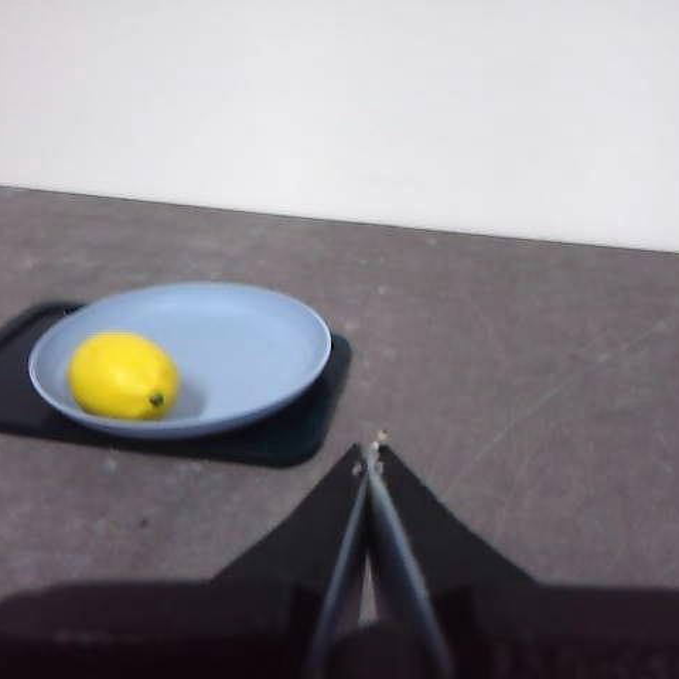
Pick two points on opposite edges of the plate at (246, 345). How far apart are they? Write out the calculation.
True size ≈ 19.1 cm
Endpoints: (28, 360), (326, 360)
Size in the image = 326 - 28 = 298 px
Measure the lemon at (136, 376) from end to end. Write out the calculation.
True size ≈ 6.4 cm
Endpoints: (68, 369), (179, 381)
Size in the image = √((179 - 68)² + (381 - 369)²) = 112 px
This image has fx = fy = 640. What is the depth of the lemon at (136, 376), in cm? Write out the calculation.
Depth = focal length · true size / size in the image = 640 · 6.4 / 112 = 36.6 cm
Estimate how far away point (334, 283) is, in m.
0.621
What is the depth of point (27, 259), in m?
0.630
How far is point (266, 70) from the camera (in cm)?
72.4
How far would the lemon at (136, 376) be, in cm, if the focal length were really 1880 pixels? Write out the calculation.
Depth = focal length · true size / size in the image = 1880 · 6.4 / 112 = 107.4 cm
